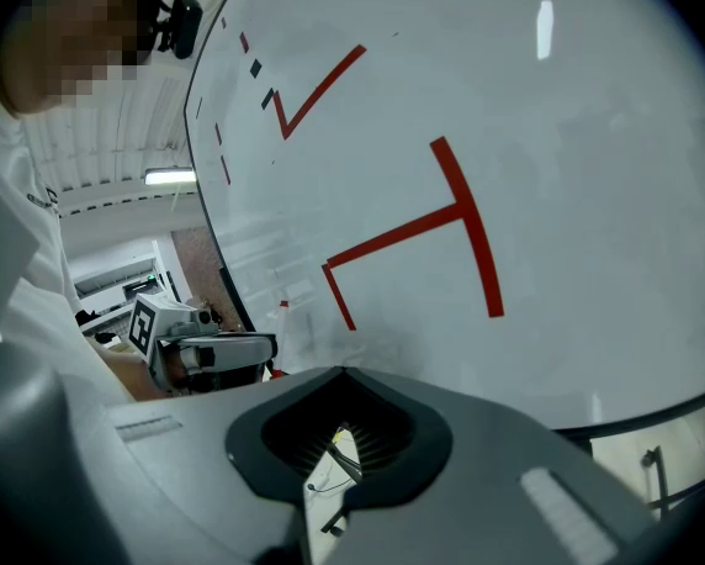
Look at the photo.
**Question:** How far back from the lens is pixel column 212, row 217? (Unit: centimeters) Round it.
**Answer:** 38 centimeters

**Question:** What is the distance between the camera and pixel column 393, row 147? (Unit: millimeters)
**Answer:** 109 millimeters

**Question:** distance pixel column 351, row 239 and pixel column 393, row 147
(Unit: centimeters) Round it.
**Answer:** 8 centimeters

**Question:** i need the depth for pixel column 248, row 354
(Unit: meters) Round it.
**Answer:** 0.16 meters

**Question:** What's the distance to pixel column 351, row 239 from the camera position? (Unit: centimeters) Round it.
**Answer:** 16 centimeters

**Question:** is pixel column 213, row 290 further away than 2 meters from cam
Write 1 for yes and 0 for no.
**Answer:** 1

